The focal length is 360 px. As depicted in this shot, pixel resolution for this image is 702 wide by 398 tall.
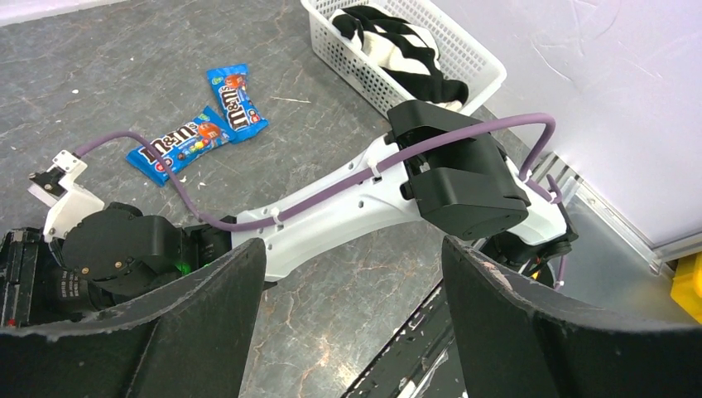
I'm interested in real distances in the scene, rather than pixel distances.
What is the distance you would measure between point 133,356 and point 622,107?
2.671 ft

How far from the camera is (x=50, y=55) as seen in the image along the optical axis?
514mm

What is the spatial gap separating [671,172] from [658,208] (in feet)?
0.278

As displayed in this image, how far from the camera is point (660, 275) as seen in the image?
70.7cm

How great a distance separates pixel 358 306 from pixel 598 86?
1.953 ft

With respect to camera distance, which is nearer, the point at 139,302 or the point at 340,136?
the point at 139,302

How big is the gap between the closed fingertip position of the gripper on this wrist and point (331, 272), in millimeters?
358

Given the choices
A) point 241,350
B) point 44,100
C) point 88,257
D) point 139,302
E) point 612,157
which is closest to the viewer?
point 139,302

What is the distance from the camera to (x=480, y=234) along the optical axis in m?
0.310

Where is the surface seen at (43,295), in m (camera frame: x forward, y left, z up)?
(0.309, 0.273, -0.083)

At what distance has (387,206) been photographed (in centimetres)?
26.8

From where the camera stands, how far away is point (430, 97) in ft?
2.014

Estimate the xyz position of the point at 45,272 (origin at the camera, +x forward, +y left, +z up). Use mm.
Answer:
(314, 275, -64)

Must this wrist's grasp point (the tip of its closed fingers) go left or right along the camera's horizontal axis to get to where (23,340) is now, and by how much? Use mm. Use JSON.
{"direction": "left", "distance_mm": 37}

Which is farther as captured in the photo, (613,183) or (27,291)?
(613,183)

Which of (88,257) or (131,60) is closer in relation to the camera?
(88,257)

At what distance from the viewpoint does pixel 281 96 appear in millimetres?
615

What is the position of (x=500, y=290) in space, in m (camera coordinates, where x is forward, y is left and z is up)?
(0.089, -0.036, -0.023)

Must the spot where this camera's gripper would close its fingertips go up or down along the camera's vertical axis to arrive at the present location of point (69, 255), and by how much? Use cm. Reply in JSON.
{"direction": "down", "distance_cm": 2.2}

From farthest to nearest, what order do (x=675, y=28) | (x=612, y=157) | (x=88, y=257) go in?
(x=612, y=157) > (x=675, y=28) > (x=88, y=257)

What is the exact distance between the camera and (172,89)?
0.552m

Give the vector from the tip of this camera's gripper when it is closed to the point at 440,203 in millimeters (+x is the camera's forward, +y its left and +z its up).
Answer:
(87, -57, 16)

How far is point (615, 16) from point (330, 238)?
633 mm

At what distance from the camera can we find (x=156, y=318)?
0.231ft

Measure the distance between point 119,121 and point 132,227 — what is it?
311 millimetres

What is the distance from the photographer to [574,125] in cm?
72.2
